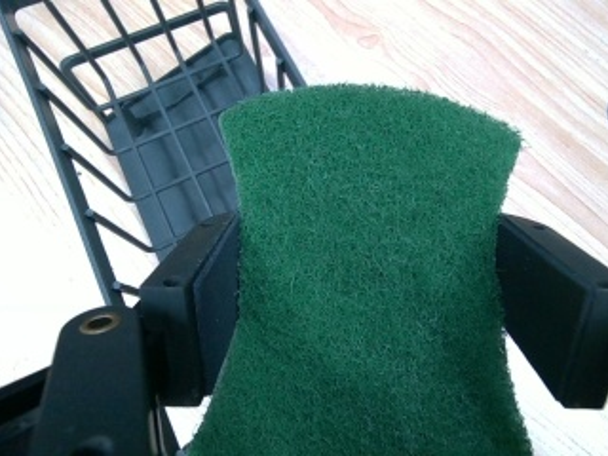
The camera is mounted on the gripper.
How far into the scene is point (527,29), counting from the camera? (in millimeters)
Roughly 281 millimeters.
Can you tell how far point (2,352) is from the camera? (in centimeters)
I'd say 22.7 centimeters.
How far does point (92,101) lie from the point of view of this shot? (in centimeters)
I'd say 23.0 centimeters.
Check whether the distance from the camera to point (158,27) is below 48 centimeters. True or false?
true
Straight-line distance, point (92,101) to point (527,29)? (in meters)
I'd say 0.287 meters.
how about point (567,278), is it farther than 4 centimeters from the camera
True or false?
true
